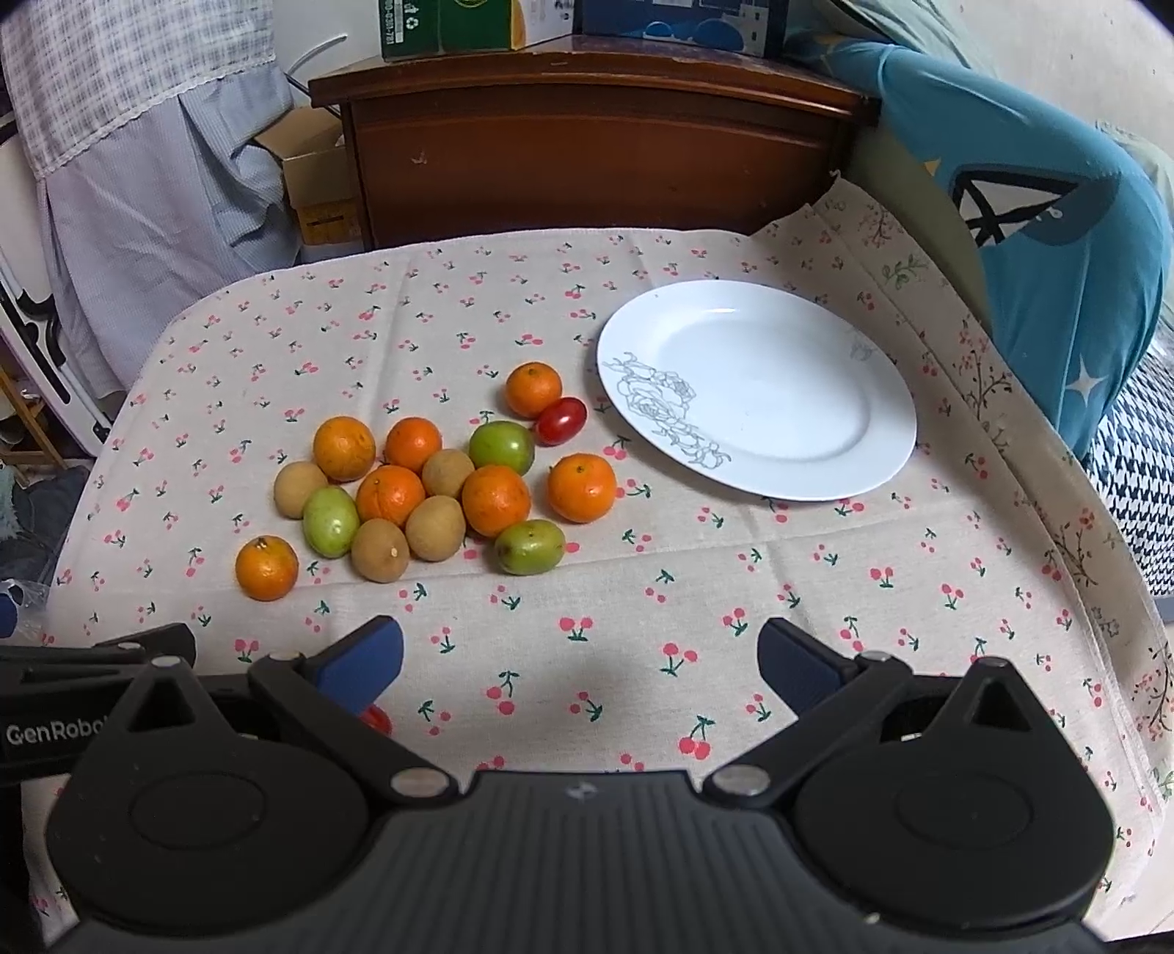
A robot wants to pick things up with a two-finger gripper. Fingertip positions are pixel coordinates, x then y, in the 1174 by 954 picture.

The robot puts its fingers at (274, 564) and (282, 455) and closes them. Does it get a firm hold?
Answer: No

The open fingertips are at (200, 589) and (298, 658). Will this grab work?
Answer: No

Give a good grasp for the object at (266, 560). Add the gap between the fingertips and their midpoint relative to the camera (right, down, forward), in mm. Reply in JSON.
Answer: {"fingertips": [[225, 550], [329, 603]], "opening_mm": 72, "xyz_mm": [-143, 38, 225]}

